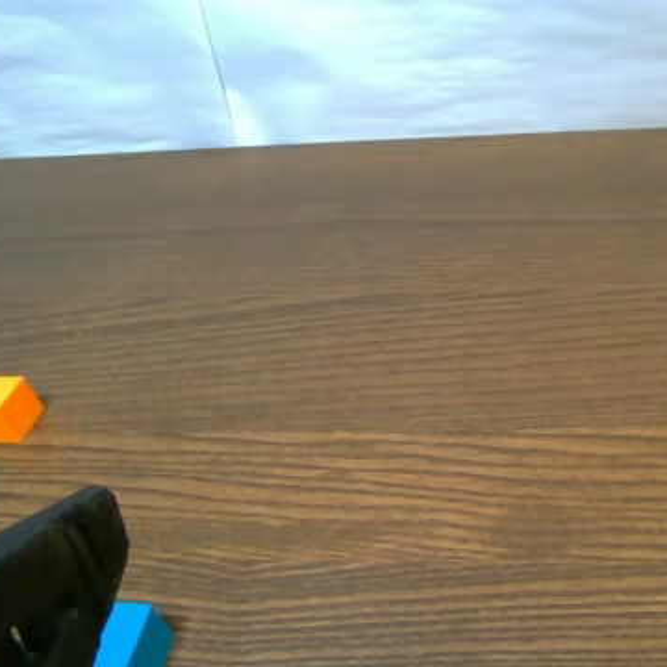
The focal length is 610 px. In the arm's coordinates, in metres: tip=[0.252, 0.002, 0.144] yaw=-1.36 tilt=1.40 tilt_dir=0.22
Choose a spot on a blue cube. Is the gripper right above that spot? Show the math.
Blue cube: at (130, 636)
Going straight down, the gripper lands: below the picture
Offset right in the picture ≈ -0.113 m
Offset up in the picture ≈ 0.044 m
Picture right, in the arm's axes = (cos(yaw), sin(yaw)) = (cos(-1.36), sin(-1.36)) = (0.209, -0.978)
Picture up, in the arm's axes = (-sin(yaw), cos(yaw)) = (0.978, 0.209)
Move = offset right * picture right + offset up * picture up = -0.113 * (0.209, -0.978) + 0.044 * (0.978, 0.209) = (0.019, 0.120) m
New position = tip + move = (0.252, 0.002) + (0.019, 0.120) = (0.271, 0.122) m
Distance to move = sqrt(0.019^2 + 0.120^2) = 0.121 m
Lined up (within 0.02 m)? 0.121 >= 0.02, so no
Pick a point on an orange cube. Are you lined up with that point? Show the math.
Orange cube: at (0, 408)
Going straight down, the gripper lands: below the picture
Offset right in the picture ≈ -0.234 m
Offset up in the picture ≈ 0.167 m
Picture right, in the arm's axes = (cos(yaw), sin(yaw)) = (cos(-1.36), sin(-1.36)) = (0.209, -0.978)
Picture up, in the arm's axes = (-sin(yaw), cos(yaw)) = (0.978, 0.209)
Move = offset right * picture right + offset up * picture up = -0.234 * (0.209, -0.978) + 0.167 * (0.978, 0.209) = (0.114, 0.264) m
New position = tip + move = (0.252, 0.002) + (0.114, 0.264) = (0.366, 0.266) m
Distance to move = sqrt(0.114^2 + 0.264^2) = 0.288 m
Lined up (within 0.02 m)? 0.288 >= 0.02, so no
